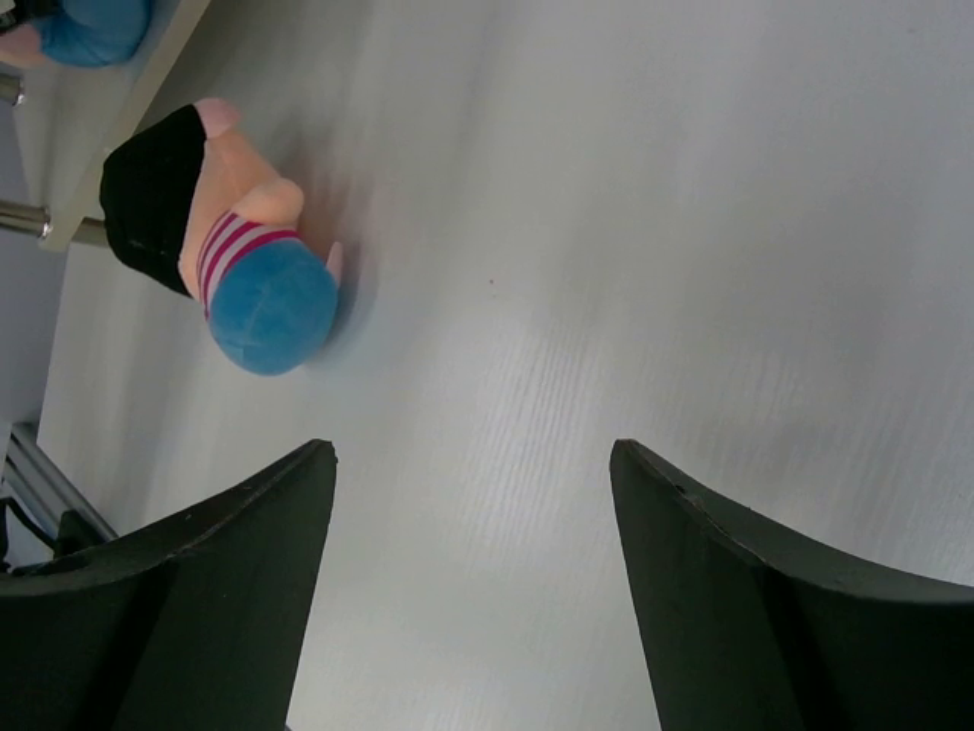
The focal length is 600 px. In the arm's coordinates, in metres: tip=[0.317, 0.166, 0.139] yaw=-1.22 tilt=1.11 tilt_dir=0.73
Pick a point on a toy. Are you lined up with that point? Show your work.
Toy: pixel (201, 213)
Where the gripper would land if lowered straight down: (650, 445)
Error right in the picture ≈ -0.229 m
Error up in the picture ≈ 0.126 m
Picture right, in the arm's axes = (cos(yaw), sin(yaw)) = (cos(-1.22), sin(-1.22)) = (0.344, -0.939)
Picture up, in the arm's axes = (-sin(yaw), cos(yaw)) = (0.939, 0.344)
Move = error right × picture right + error up × picture up = -0.229 × (0.344, -0.939) + 0.126 × (0.939, 0.344) = (0.040, 0.258) m
Goal = tip + move = (0.317, 0.166) + (0.040, 0.258) = (0.357, 0.424) m
Length of the move = √(0.040² + 0.258²) = 0.261 m
Lined up (within 0.02 m)? 0.261 ≥ 0.02, so no
